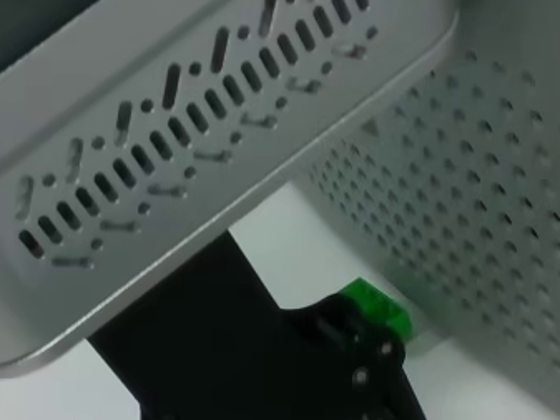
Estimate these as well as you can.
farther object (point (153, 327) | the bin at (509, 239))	The bin at (509, 239)
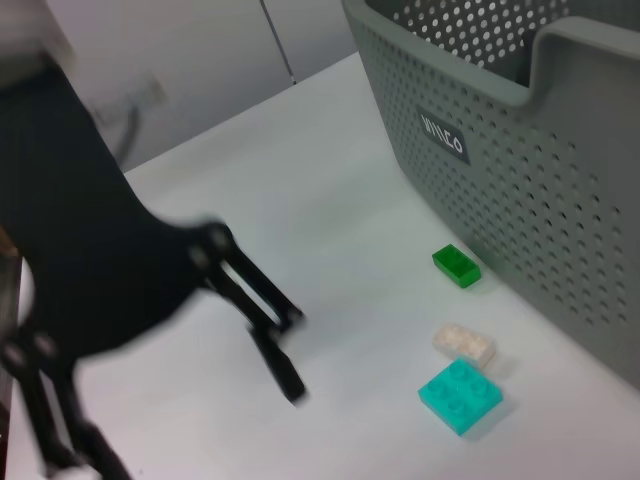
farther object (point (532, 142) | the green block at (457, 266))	The green block at (457, 266)
